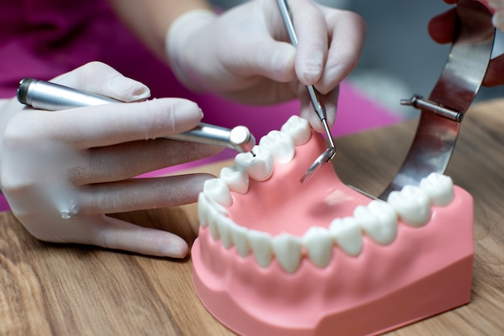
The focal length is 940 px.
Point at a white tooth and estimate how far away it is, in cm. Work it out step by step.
Position in the image: (378, 221)
Edge pixels: (363, 205), (394, 238)
Size in pixels = √((394 − 363)² + (238 − 205)²) = 45 px
Real size ≈ 1.9 cm
Distance = focal length × real size ÷ size in pixels = 940 × 1.9 ÷ 45 = 39.7 cm
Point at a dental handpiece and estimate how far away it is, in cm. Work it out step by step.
Position in the image: (88, 99)
Edge pixels: (18, 88), (254, 144)
Size in pixels = √((254 − 18)² + (144 − 88)²) = 243 px
Real size ≈ 11.5 cm
Distance = focal length × real size ÷ size in pixels = 940 × 11.5 ÷ 243 = 44.5 cm
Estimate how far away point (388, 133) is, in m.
0.58
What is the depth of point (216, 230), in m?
0.41
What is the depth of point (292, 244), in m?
0.39
